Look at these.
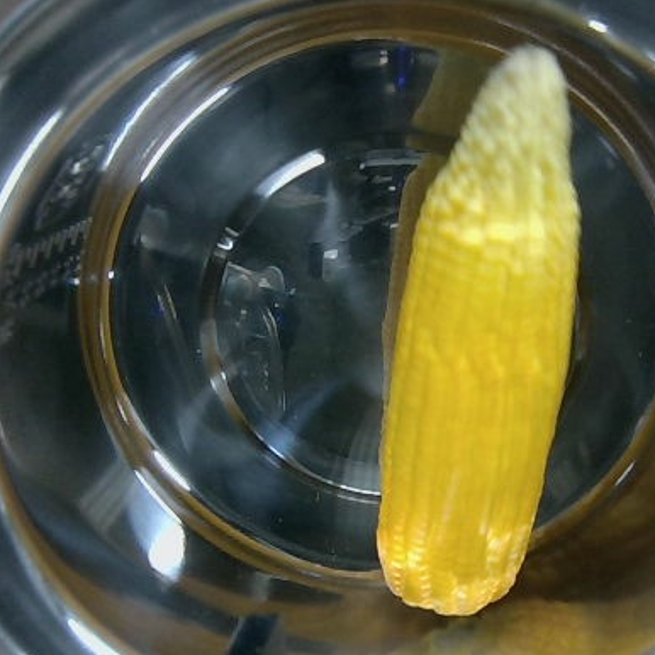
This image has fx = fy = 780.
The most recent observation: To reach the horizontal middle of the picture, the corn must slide left.
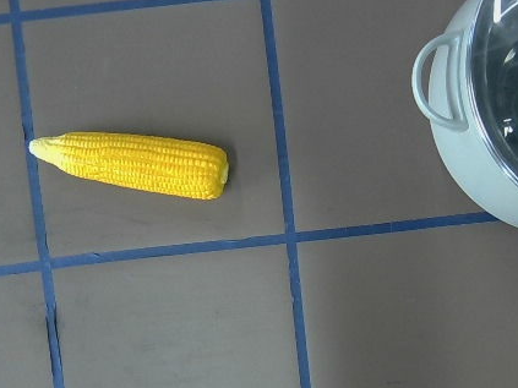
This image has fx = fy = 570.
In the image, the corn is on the left.
